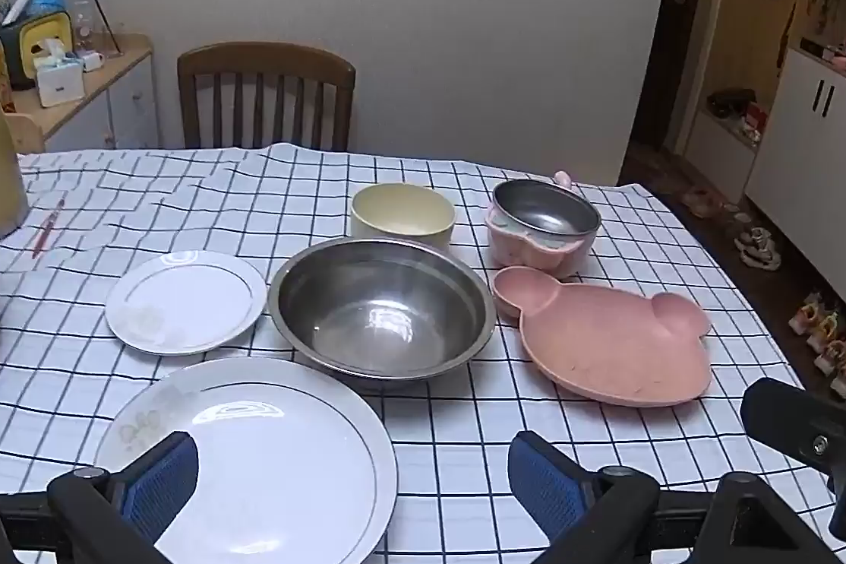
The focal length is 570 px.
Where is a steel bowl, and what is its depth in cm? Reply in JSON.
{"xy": [378, 309], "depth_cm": 54.1}
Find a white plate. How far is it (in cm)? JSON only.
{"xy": [289, 505], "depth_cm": 36.5}
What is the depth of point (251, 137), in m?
1.401
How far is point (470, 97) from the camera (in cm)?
135.3
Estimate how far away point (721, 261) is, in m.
2.079
